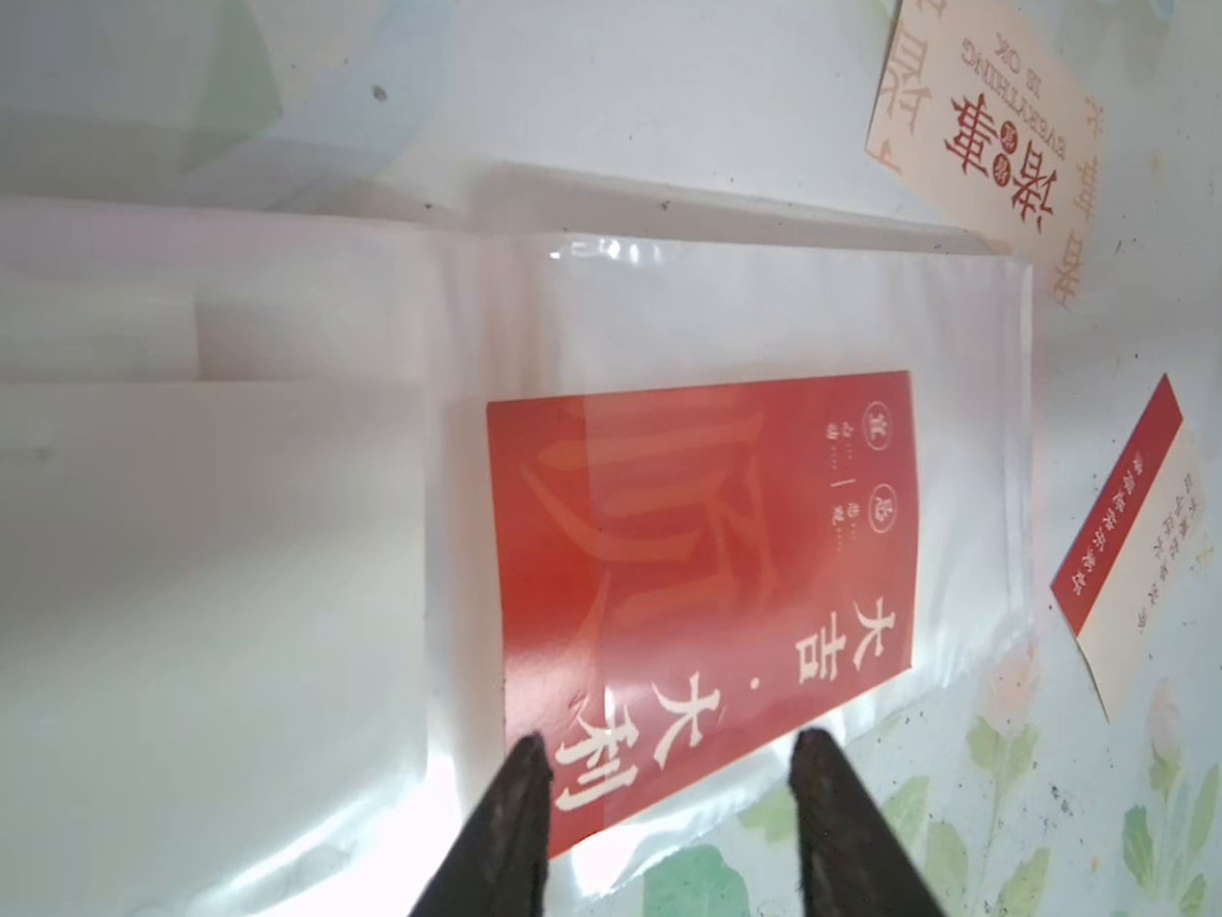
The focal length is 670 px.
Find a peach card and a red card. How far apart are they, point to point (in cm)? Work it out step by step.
Peach card: pixel (985, 126), depth ≈ 25.9 cm
Red card: pixel (704, 519), depth ≈ 16.8 cm
Gap in the image plane ≈ 16.8 cm
Depth gap = 25.9 - 16.8 = 9.1 cm
Total distance = √(gap in the image plane² + depth gap²) = √(16.8² + 9.1²) = 19.1 cm
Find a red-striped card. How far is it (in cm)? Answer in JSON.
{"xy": [1125, 560], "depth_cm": 32.8}
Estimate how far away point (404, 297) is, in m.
0.136
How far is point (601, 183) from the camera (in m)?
0.170
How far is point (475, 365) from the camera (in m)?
0.143
